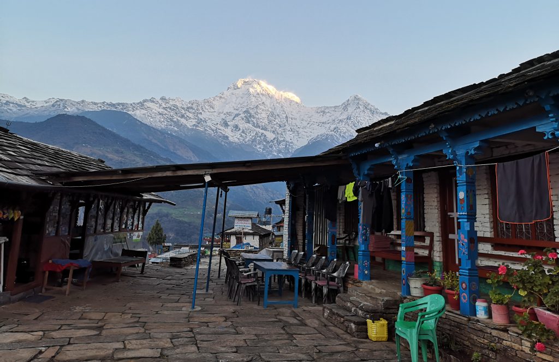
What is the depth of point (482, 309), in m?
4.484
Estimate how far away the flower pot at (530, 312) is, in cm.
392.8
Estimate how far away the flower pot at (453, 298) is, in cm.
505.9
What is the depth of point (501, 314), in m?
4.219
